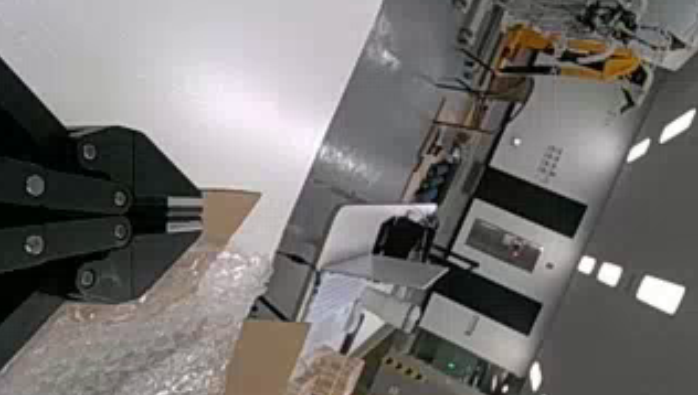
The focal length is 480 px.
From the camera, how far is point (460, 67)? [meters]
~4.6 meters
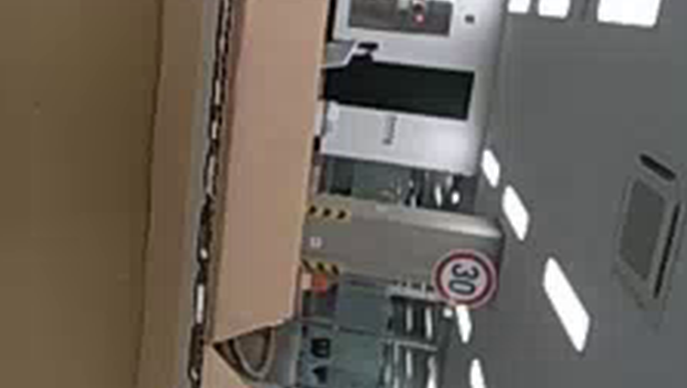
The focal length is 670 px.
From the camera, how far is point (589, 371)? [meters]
~4.9 meters
